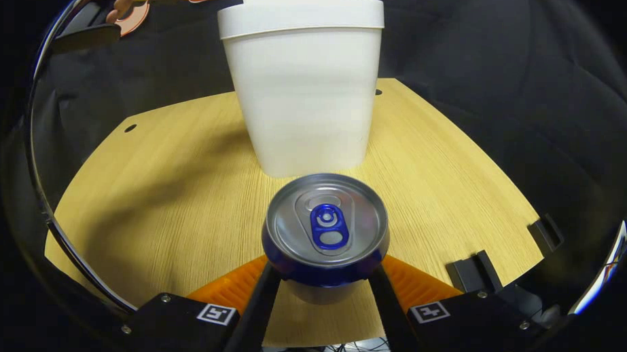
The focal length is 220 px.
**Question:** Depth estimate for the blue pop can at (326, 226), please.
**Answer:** It's 9.4 centimeters away.

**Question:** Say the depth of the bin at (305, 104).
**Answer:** Maybe 23.5 centimeters.

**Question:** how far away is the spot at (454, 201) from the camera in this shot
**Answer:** That's 26.3 centimeters.

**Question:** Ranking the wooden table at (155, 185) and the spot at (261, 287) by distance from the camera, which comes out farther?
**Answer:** It's the wooden table at (155, 185).

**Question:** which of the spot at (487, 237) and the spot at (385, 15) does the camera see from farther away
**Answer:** The spot at (385, 15) sits farther back.

